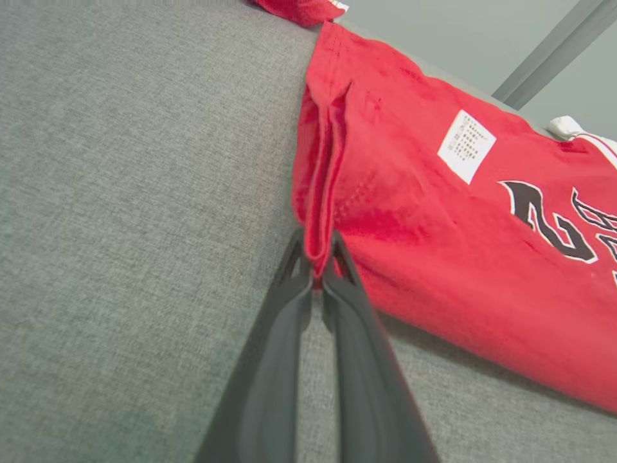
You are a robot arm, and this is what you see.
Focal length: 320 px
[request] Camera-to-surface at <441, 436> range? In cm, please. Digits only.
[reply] 12.6
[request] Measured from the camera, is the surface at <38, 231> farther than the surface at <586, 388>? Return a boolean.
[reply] False
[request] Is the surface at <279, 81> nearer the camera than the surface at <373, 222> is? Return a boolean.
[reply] False
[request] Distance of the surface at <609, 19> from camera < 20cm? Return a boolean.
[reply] False
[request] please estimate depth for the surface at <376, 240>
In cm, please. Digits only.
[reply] 14.3
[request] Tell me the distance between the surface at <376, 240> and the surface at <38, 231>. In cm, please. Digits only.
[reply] 13.4
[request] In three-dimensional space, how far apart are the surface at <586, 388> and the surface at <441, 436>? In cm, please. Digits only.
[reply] 8.4
